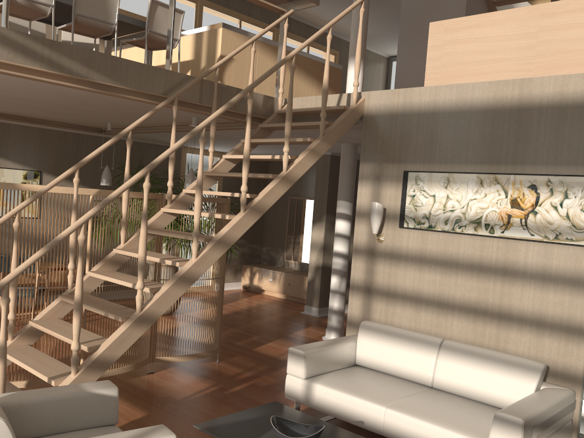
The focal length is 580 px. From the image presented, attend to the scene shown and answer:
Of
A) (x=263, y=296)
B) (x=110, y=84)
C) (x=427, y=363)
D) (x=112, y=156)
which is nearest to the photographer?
(x=427, y=363)

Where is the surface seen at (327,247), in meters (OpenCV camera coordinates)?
(0.53, 0.42, 8.58)

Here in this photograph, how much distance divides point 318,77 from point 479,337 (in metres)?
4.61

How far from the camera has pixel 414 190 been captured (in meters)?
4.91

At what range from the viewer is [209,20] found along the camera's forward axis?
376 inches

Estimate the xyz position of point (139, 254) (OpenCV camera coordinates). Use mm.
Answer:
(-972, 229, 3718)

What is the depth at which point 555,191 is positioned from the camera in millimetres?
4141

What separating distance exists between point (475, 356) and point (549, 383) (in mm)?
493

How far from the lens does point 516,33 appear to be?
15.0 ft

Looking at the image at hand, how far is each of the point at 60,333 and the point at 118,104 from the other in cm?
266

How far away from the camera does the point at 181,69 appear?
7.18 metres

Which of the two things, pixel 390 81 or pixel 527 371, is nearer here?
pixel 527 371

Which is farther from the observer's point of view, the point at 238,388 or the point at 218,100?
the point at 218,100

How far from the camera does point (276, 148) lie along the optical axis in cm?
855

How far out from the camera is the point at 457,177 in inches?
183

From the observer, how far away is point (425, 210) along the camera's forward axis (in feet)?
15.9

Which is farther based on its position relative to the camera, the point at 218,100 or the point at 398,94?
the point at 218,100

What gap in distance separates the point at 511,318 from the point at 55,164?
6.17 m

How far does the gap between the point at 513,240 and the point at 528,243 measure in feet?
0.35

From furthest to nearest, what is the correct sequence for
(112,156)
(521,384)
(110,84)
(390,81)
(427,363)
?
(390,81) → (112,156) → (110,84) → (427,363) → (521,384)

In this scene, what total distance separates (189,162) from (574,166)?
658 cm

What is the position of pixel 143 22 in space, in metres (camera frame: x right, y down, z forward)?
(-1.58, -2.08, 6.20)

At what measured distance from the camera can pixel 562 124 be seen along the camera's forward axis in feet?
13.6
